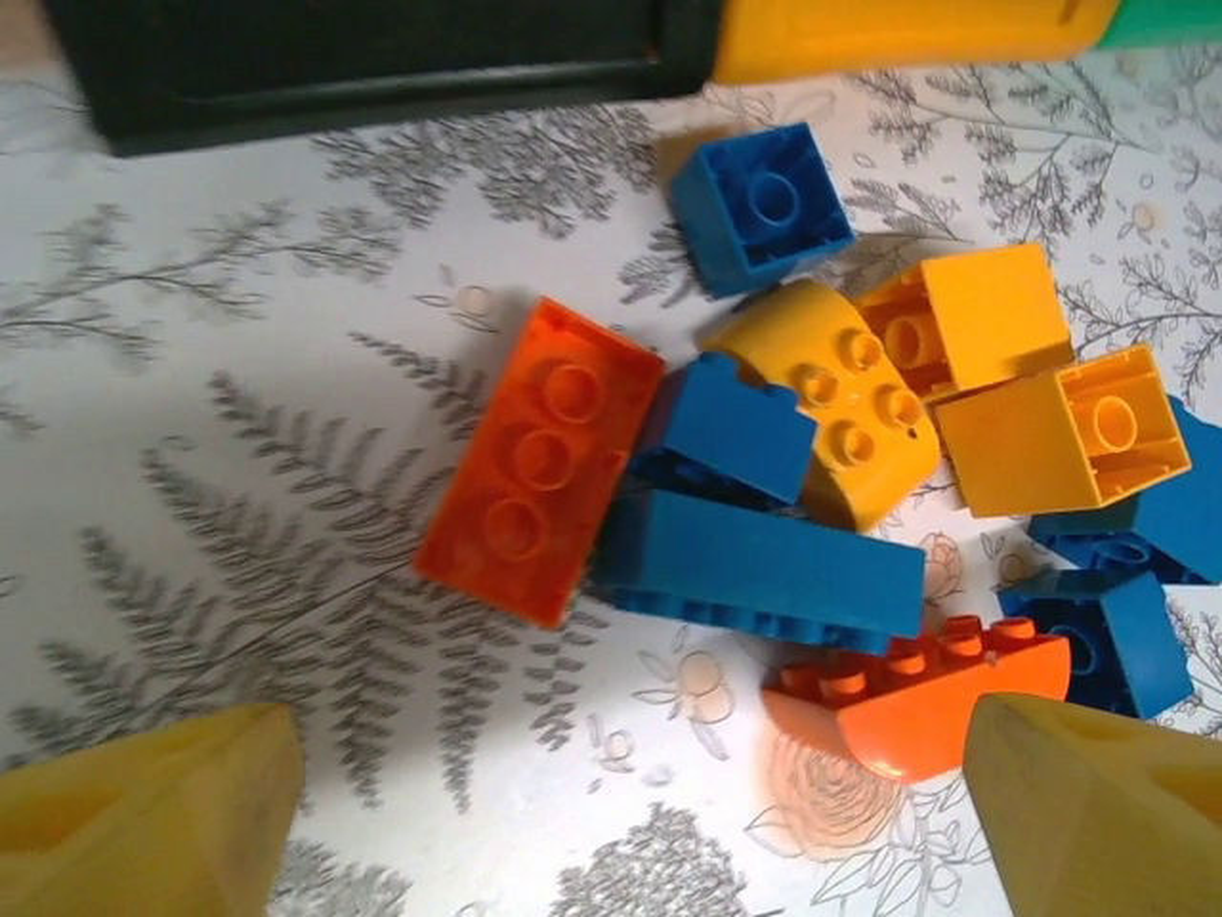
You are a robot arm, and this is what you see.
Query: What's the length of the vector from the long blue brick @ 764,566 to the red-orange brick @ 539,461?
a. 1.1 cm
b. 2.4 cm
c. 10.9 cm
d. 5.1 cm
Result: d.
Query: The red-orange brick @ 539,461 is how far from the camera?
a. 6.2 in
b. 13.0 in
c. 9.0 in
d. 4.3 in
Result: a.
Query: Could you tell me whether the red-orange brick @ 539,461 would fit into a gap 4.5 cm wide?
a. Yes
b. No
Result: a.
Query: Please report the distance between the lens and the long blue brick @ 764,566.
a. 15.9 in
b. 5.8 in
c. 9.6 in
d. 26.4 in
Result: b.
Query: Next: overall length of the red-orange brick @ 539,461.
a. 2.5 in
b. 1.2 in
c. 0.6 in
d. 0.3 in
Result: a.
